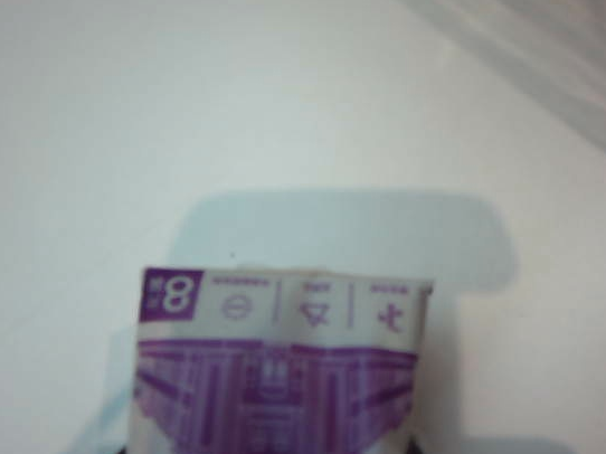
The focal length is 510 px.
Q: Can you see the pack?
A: yes
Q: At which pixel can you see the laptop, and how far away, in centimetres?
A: I don't see a laptop.
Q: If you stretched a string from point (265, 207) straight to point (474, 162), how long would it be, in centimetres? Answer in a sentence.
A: Measured in 3D, the distance from point (265, 207) to point (474, 162) is 5.6 centimetres.
